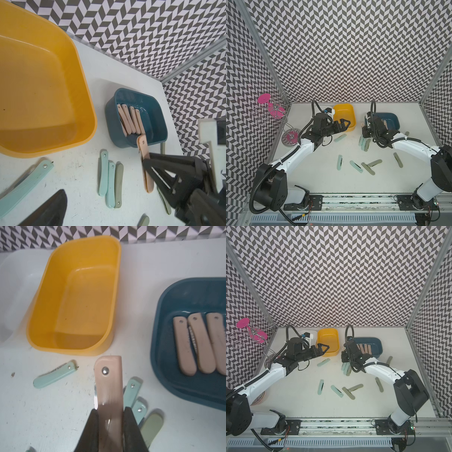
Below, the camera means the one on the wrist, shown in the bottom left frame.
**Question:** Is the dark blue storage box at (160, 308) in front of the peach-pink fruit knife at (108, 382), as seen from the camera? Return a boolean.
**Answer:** false

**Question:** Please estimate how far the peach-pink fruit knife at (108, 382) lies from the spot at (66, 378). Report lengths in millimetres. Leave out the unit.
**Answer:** 192

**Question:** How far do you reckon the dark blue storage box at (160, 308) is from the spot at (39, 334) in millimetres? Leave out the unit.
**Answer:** 243

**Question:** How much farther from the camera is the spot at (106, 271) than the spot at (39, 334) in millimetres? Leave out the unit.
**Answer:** 76

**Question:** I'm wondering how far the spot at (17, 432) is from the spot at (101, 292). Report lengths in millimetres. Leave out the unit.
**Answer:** 331

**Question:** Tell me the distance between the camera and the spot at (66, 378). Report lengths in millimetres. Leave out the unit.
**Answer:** 246

